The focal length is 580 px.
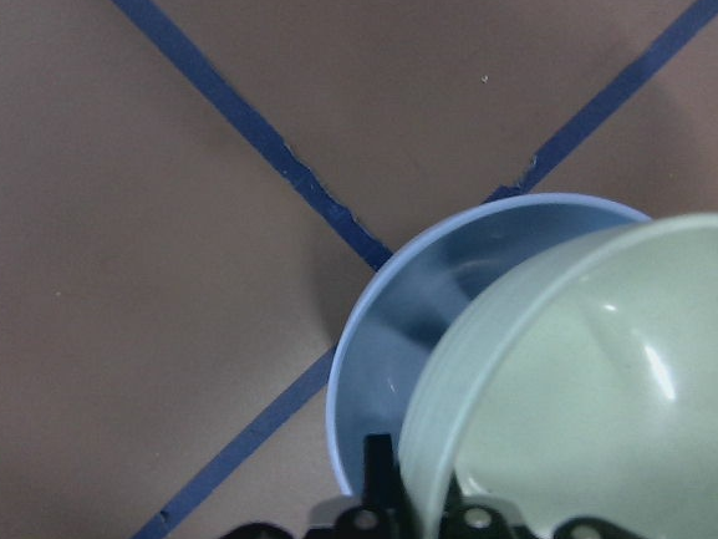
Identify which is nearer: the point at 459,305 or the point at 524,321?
the point at 524,321

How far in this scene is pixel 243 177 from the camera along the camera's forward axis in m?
0.215

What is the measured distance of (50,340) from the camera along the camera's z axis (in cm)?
22.3

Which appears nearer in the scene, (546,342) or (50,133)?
(546,342)

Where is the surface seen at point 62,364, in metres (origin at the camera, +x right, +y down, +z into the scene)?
(-0.115, 0.037, 0.226)

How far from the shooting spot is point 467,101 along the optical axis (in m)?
0.217

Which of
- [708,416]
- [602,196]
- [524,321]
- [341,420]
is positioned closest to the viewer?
[524,321]

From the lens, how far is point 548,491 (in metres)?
0.174

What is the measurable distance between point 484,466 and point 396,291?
2.51 inches

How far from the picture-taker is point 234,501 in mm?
248

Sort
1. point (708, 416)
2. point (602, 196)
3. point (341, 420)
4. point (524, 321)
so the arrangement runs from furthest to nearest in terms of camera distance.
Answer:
point (602, 196)
point (341, 420)
point (708, 416)
point (524, 321)

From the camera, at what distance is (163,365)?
0.754ft

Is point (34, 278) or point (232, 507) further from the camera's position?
point (232, 507)

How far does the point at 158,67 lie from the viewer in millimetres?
203

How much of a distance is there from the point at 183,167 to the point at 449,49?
0.107 m

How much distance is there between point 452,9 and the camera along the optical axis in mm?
208

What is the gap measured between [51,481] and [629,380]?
0.729ft

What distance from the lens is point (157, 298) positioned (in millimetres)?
223

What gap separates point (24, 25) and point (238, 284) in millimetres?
115

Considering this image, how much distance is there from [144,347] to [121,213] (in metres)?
0.053

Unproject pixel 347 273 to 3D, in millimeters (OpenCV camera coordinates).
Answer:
(-4, 1, 228)

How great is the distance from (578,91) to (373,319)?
0.385ft

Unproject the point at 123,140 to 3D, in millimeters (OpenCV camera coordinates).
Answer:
(-84, -46, 208)
